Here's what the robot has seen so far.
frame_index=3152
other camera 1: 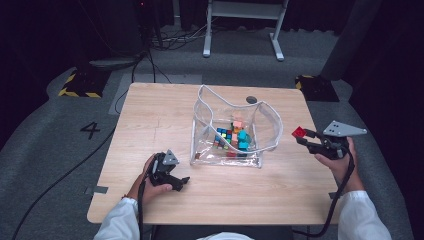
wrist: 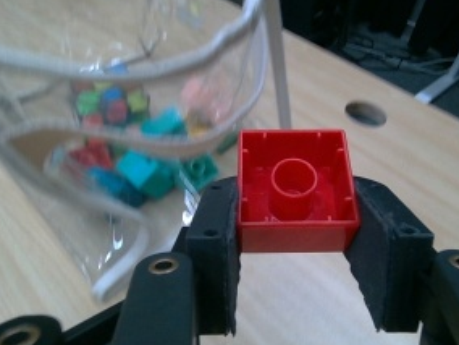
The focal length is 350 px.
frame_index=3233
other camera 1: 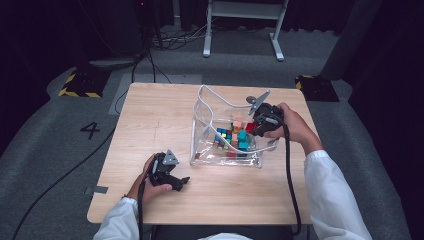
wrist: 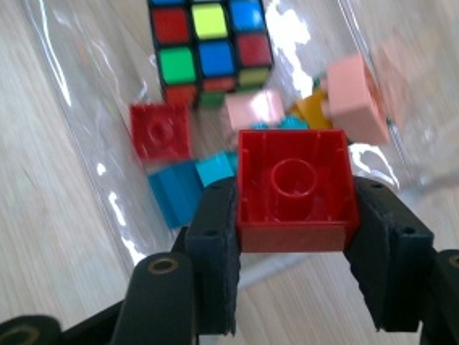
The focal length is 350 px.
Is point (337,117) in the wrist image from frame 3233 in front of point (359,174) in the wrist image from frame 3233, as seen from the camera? Yes.
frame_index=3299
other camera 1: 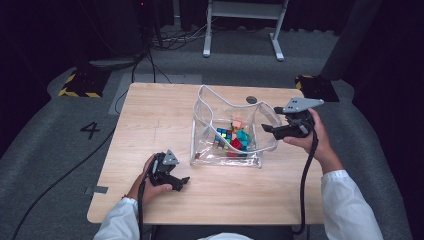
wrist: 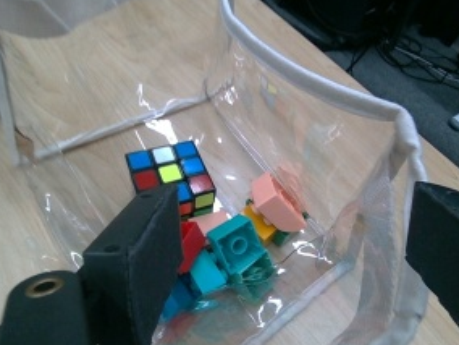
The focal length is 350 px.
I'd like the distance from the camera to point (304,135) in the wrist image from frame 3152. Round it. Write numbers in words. Nine centimetres.
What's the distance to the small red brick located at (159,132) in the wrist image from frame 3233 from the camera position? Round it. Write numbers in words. Twenty centimetres.
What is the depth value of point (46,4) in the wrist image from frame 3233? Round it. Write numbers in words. Twenty-two centimetres.
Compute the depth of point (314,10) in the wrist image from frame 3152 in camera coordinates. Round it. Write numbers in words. One hundred sixty-five centimetres.
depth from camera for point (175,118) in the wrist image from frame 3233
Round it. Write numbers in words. Twenty centimetres.
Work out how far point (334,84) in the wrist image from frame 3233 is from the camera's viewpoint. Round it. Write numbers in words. Eighteen centimetres.
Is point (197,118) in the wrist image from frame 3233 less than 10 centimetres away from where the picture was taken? No.
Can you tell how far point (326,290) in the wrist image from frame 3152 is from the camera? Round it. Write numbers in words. Twenty-five centimetres.
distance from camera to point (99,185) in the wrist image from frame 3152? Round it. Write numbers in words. Twenty-seven centimetres.
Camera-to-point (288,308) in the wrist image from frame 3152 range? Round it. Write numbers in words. Twenty-four centimetres.
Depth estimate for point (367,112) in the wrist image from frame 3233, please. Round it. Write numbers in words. Seventeen centimetres.
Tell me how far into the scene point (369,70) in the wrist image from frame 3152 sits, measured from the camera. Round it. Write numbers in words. One hundred seventy-three centimetres.
